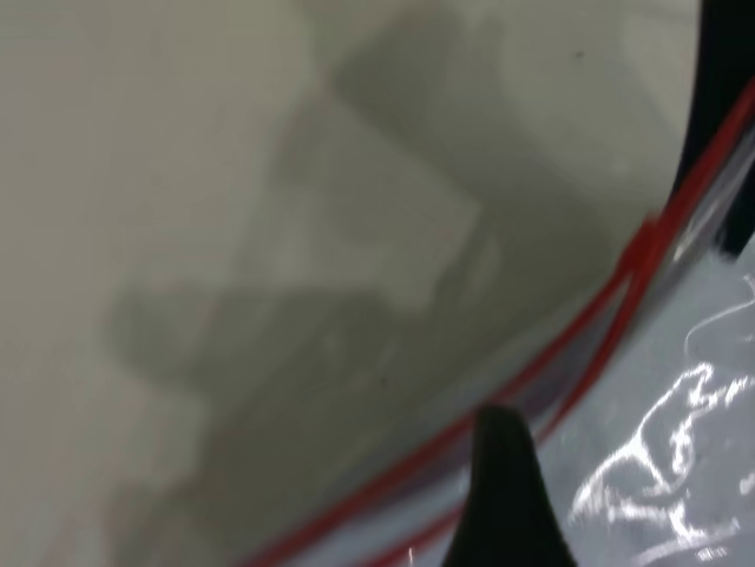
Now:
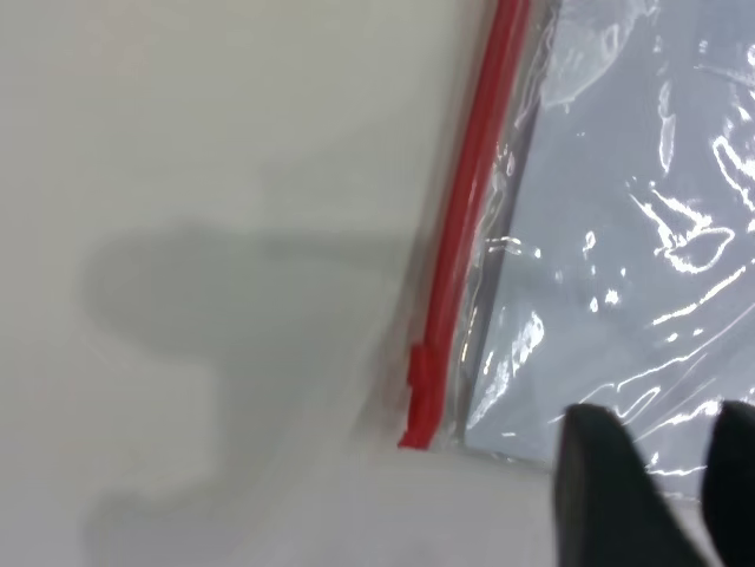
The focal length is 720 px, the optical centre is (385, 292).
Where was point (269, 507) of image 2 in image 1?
out of view
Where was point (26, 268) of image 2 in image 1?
out of view
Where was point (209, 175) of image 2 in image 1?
out of view
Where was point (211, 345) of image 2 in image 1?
out of view
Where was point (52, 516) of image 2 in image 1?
out of view
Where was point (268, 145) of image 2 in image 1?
out of view
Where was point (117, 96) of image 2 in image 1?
out of view
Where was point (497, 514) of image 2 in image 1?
out of view
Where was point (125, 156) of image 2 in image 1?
out of view
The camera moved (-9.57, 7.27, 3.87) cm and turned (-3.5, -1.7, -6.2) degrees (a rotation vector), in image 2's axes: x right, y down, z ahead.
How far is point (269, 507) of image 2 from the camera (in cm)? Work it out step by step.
Match in image 1: out of view, so can't triangulate
Depth by eye: about 19.8 cm
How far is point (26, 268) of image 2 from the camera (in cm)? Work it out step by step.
Match in image 1: out of view, so can't triangulate
Depth by eye: about 18.7 cm
